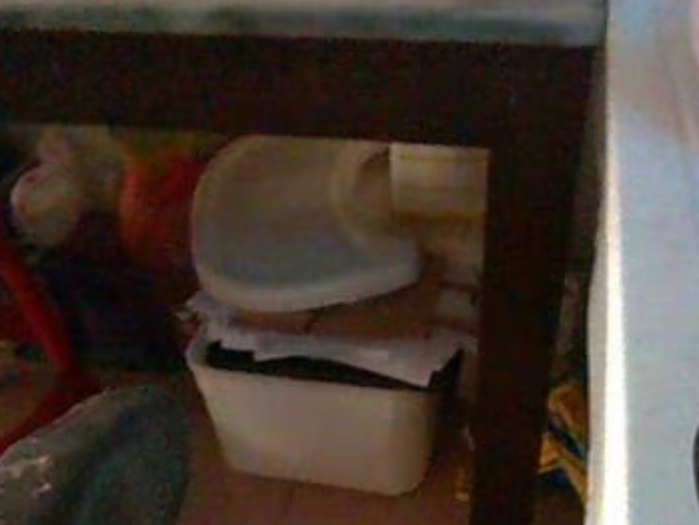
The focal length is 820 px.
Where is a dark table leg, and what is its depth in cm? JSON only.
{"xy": [537, 155], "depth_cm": 50.6}
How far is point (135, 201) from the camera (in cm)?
109.8
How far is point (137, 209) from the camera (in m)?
1.097
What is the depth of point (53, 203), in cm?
111.9
